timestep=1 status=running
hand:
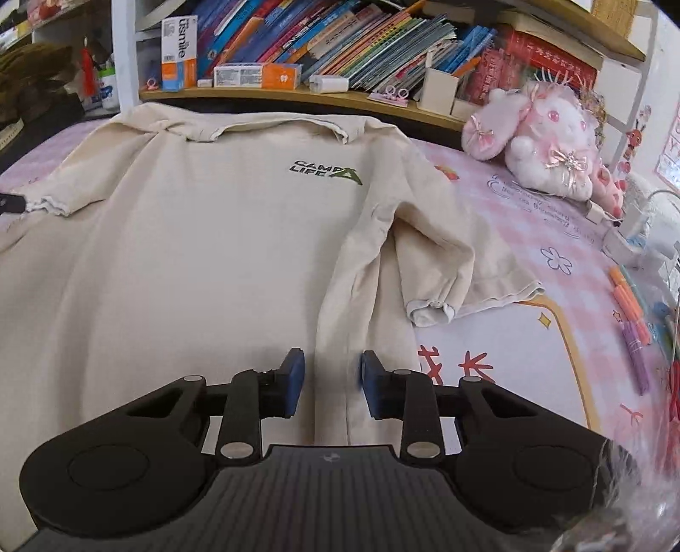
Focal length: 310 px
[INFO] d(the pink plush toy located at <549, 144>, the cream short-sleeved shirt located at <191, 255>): 0.460m
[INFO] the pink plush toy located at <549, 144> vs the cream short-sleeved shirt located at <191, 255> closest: The cream short-sleeved shirt
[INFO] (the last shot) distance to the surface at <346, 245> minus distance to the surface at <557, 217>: -0.151m
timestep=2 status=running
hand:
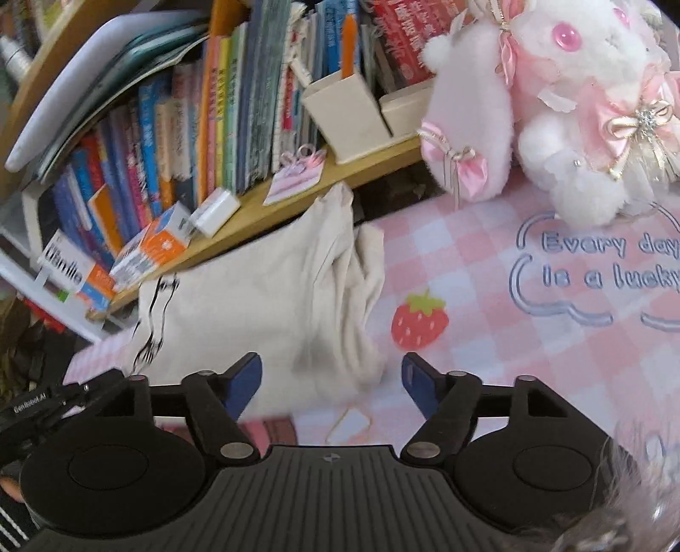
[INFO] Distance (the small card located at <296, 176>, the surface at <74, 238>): 0.398m
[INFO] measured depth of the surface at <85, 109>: 0.206m
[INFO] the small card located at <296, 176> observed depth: 0.307m
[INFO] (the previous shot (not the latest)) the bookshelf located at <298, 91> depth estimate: 0.447m
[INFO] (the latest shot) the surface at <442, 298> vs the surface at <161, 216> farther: The surface at <161, 216>
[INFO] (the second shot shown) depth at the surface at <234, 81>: 0.257m
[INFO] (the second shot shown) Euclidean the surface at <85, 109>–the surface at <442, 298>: 0.360m
